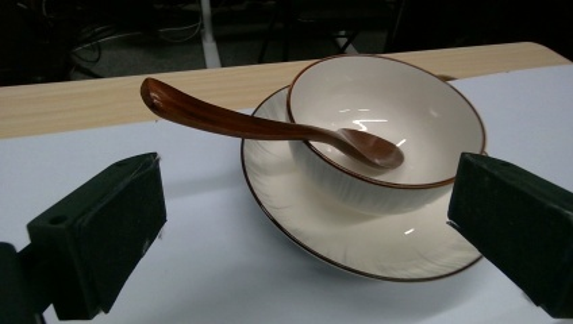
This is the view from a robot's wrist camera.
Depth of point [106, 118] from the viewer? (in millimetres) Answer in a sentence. That's 281mm.
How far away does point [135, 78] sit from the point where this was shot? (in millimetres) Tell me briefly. Estimated at 324mm.
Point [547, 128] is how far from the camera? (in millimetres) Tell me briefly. About 297mm.
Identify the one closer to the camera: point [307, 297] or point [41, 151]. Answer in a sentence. The closer one is point [307, 297].
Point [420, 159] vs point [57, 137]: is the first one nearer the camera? yes
